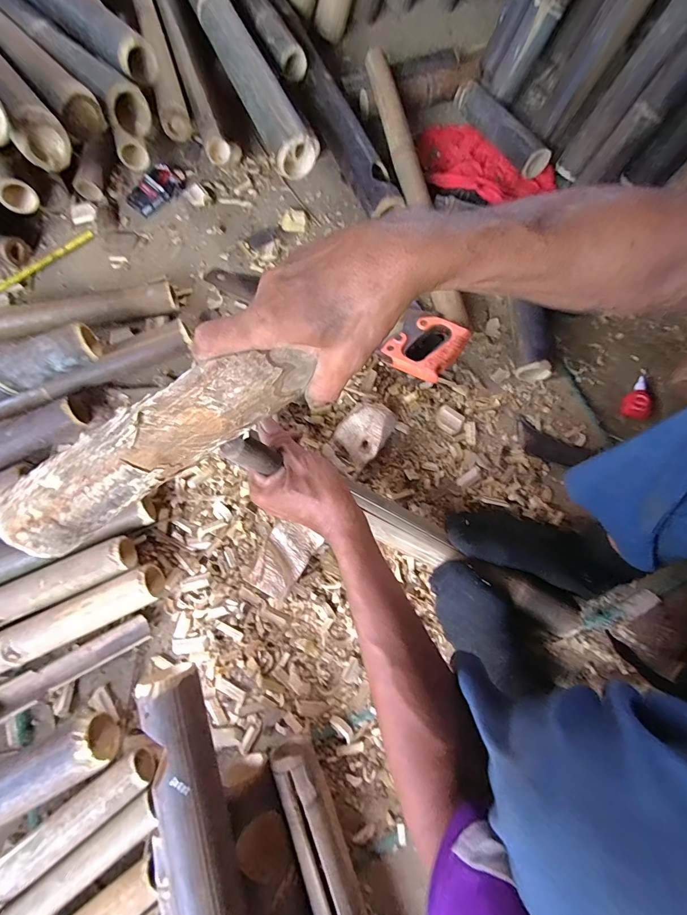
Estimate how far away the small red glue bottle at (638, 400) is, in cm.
65.5
